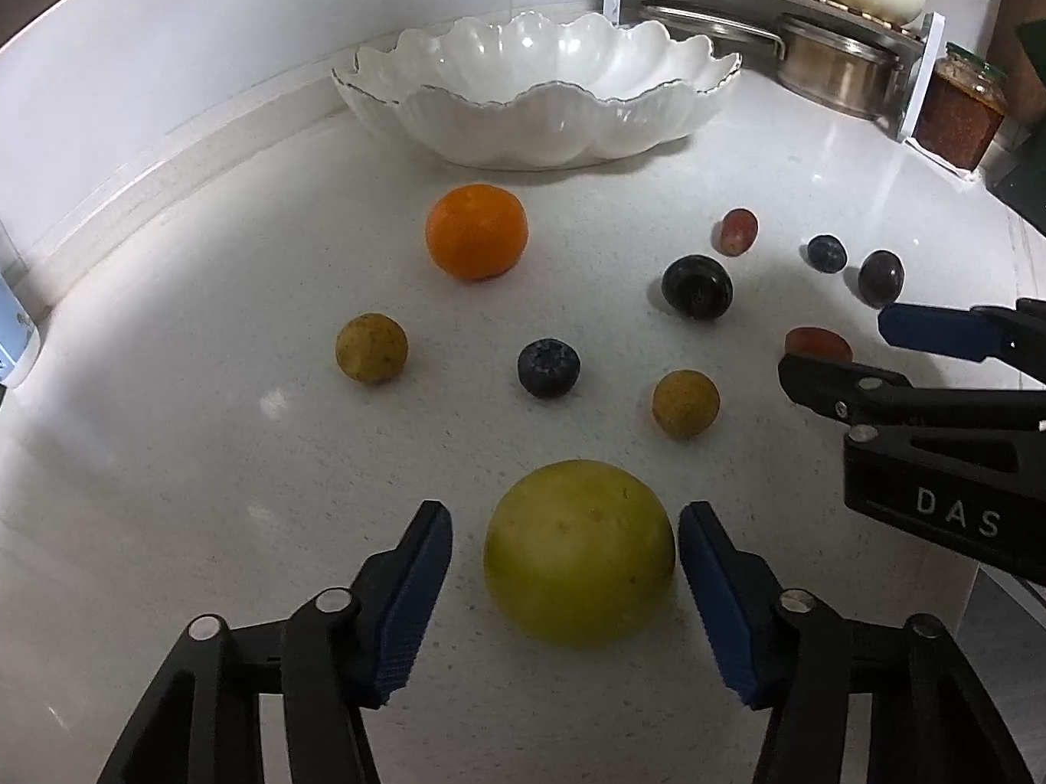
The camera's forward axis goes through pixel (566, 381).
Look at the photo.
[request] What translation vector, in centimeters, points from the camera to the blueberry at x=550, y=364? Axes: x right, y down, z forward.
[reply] (-0.5, -0.8, 15.9)
